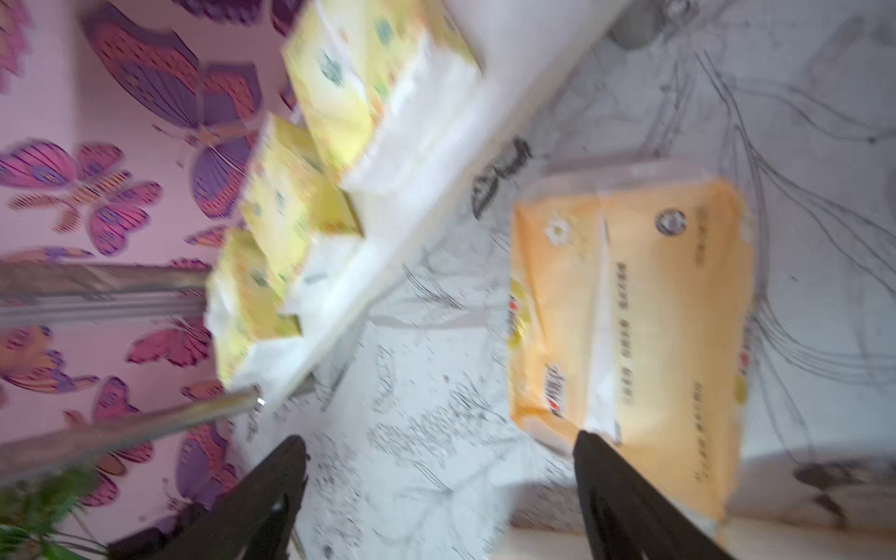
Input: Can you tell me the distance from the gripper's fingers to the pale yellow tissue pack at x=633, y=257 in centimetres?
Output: 11.6 centimeters
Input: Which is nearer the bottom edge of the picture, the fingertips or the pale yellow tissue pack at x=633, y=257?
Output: the fingertips
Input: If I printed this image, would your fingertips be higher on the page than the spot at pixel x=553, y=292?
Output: no
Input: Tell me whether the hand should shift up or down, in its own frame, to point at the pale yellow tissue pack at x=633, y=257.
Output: up
